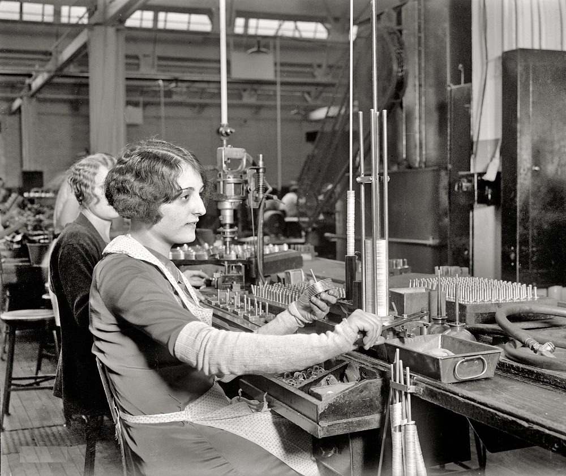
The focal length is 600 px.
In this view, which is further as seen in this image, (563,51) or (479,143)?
(479,143)

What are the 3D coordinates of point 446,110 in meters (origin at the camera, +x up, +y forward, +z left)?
(0.94, 4.45, -1.21)

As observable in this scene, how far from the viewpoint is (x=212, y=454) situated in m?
1.55

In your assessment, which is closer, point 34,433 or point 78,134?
point 34,433

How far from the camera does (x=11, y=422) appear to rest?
3641 millimetres

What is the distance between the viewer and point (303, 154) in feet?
50.4

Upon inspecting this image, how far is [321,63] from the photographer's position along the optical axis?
1241 cm

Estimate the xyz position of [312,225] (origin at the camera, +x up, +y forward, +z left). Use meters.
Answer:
(0.13, 6.44, -0.31)

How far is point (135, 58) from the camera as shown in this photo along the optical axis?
11.8 metres

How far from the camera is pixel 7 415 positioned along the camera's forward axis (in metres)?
3.73

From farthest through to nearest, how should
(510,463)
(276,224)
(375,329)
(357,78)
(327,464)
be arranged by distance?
1. (276,224)
2. (357,78)
3. (510,463)
4. (327,464)
5. (375,329)

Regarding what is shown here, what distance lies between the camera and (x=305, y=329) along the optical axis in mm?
2168

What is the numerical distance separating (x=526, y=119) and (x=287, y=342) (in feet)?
8.12

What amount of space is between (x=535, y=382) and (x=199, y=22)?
10.7 meters

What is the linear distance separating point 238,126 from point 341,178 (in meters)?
9.60

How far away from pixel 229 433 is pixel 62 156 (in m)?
14.3

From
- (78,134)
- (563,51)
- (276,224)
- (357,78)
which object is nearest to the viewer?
(563,51)

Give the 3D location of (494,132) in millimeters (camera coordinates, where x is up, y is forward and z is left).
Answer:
(703, 4027, -1415)

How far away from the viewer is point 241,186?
9.21ft

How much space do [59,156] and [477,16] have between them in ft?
41.2

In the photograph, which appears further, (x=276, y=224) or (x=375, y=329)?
(x=276, y=224)

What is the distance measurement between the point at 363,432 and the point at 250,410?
33cm

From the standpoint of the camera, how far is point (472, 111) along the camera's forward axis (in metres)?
4.16
